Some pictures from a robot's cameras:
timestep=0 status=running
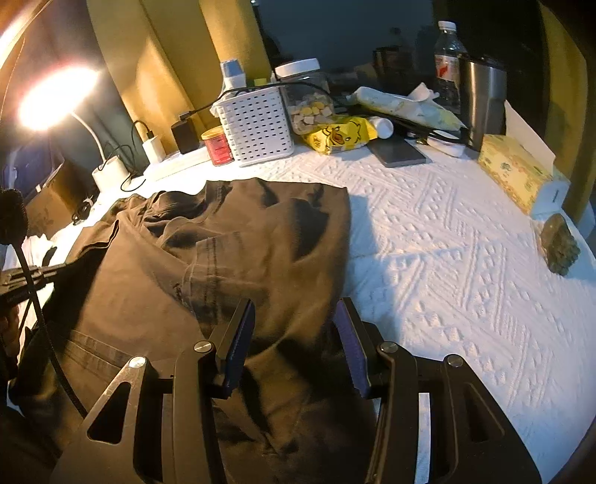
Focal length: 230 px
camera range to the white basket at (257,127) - 30.3 centimeters
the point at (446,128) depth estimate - 26.3 centimeters
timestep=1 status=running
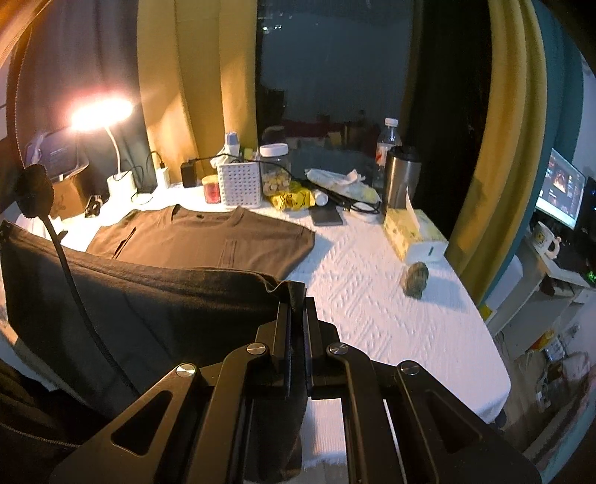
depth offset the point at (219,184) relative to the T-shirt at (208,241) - 11.0 centimeters
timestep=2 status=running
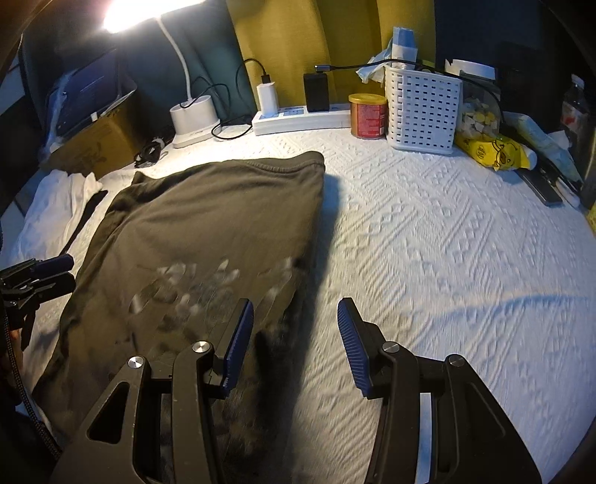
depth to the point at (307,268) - 15.5 centimeters
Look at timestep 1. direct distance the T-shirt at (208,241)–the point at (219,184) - 18.0 centimeters
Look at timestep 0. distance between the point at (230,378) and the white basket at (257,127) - 32.2 centimeters
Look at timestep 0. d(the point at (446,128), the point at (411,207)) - 19.0 centimeters
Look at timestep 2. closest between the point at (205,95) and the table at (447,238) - The table at (447,238)
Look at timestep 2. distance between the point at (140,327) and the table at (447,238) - 24.9 centimeters
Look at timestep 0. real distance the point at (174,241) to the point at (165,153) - 32.4 centimeters
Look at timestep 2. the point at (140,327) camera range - 12.9 centimeters
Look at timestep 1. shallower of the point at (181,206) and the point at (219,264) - The point at (219,264)
